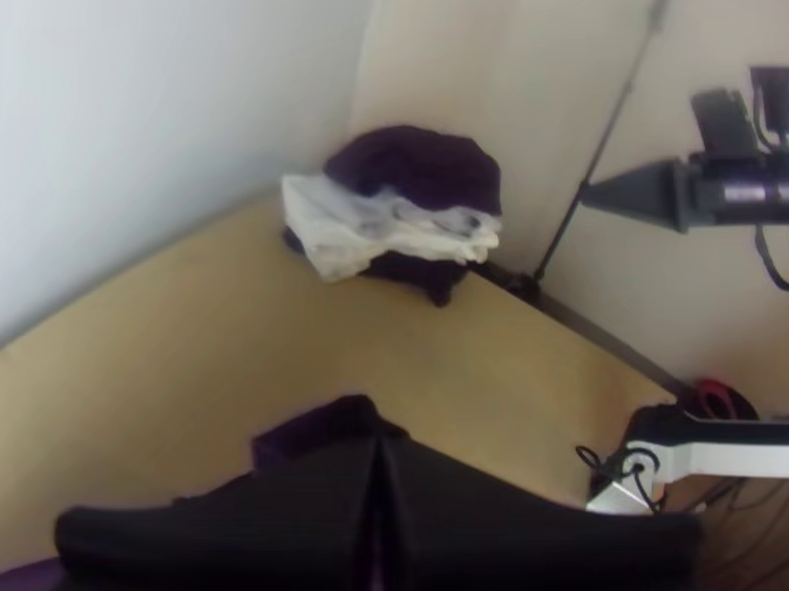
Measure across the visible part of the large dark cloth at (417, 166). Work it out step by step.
Physical size ≈ 22.1 cm
Edges: (339, 150), (499, 184)
Apparent size = √((499 − 339)² + (184 − 150)²) = 164 px
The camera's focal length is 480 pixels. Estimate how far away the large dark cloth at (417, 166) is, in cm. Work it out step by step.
Distance = focal length × physical size / apparent size = 480 × 22.1 / 164 = 64.7 cm
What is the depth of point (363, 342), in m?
0.59
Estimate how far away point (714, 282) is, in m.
1.59
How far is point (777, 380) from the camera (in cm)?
157.5
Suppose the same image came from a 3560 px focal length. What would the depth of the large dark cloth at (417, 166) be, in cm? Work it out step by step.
Distance = focal length × physical size / apparent size = 3560 × 22.1 / 164 = 479.7 cm
